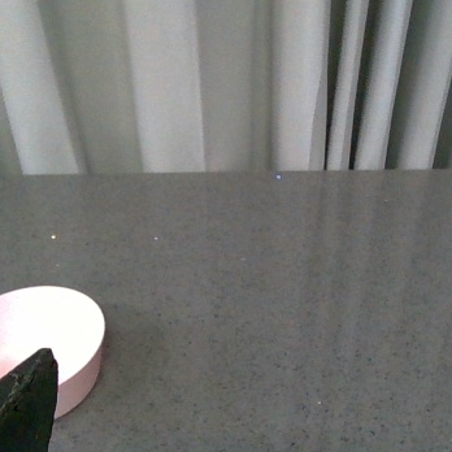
How far should you strafe to line up with the bowl at pixel 21,339? Tell me briefly.
Probably 18.6cm to the left.

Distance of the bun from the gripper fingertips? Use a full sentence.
I'd need a view that shows the bun, and this one doesn't.

